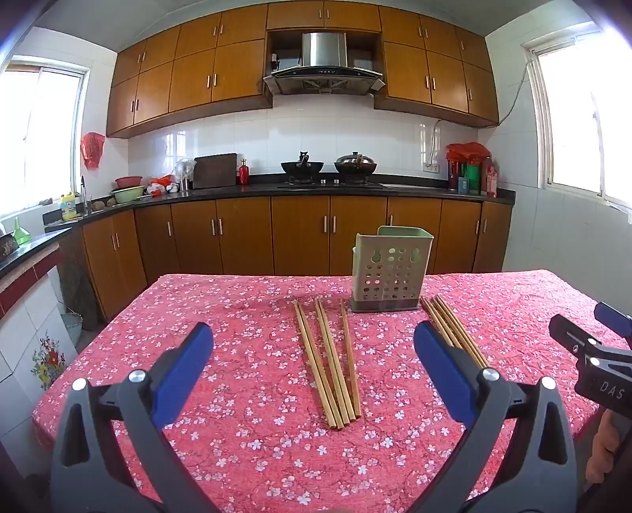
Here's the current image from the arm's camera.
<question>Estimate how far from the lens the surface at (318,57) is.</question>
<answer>about 1.36 m</answer>
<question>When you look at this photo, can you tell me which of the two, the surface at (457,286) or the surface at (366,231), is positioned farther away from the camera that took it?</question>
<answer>the surface at (366,231)</answer>
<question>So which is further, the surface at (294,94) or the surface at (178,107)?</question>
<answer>the surface at (294,94)</answer>
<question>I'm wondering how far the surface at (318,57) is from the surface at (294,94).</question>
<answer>about 0.43 m</answer>
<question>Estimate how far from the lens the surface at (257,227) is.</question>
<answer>about 1.54 m</answer>
